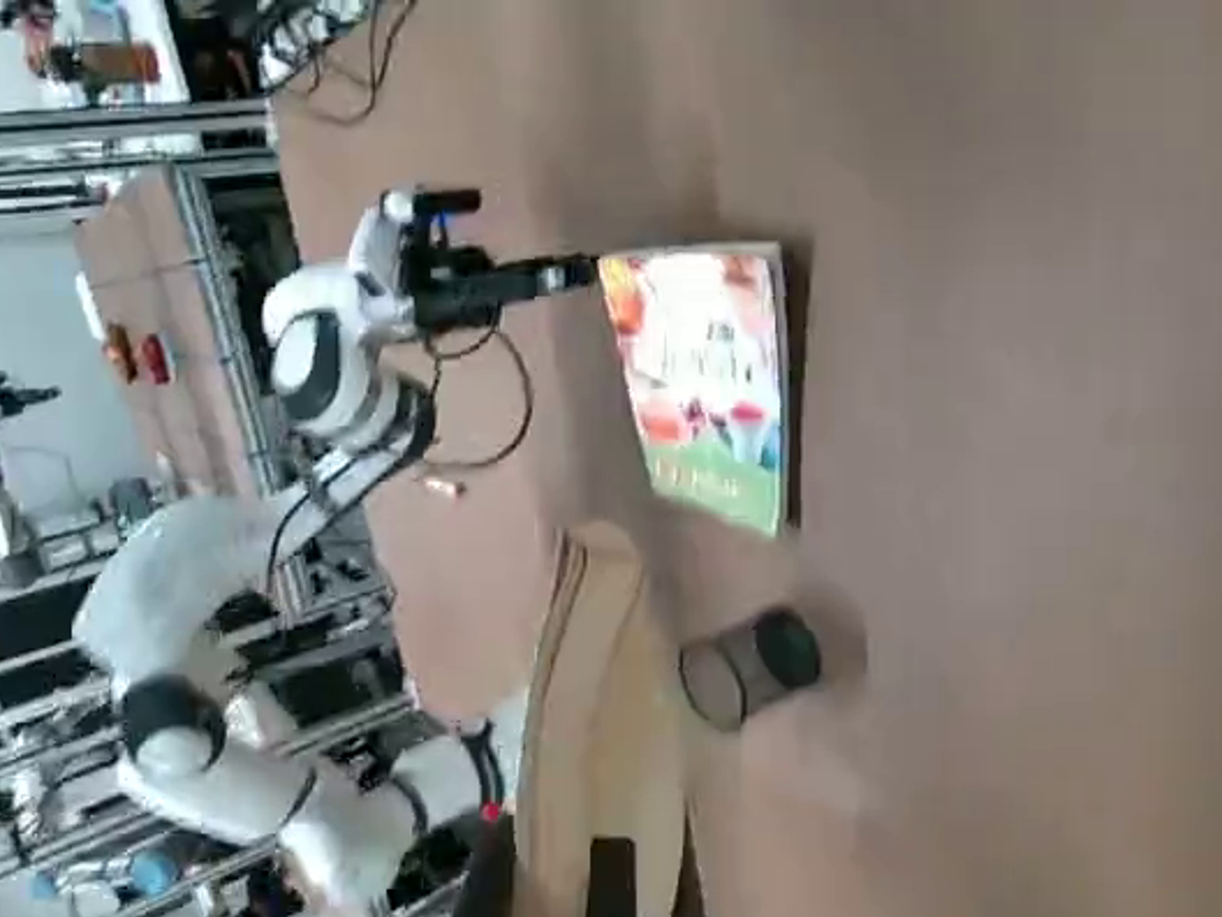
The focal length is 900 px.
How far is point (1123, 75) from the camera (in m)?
0.465
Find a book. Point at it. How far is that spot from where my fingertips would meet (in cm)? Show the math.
Where the fingertips would meet: pixel (562, 874), depth ~ 15.6 cm
Book: pixel (697, 318), depth ~ 79.1 cm
Forward = object depth - fingertip depth = 79.1 - 15.6 = 63.5 cm
Right of the fingertips ~ 8.4 cm
Down from the fingertips ~ -26.8 cm
Distance = sqrt(forward**2 + right**2 + down**2) = sqrt(63.5**2 + 8.4**2 + (-26.8)**2) = 69.4 cm
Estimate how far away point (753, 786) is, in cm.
96.3
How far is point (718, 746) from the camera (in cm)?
99.6
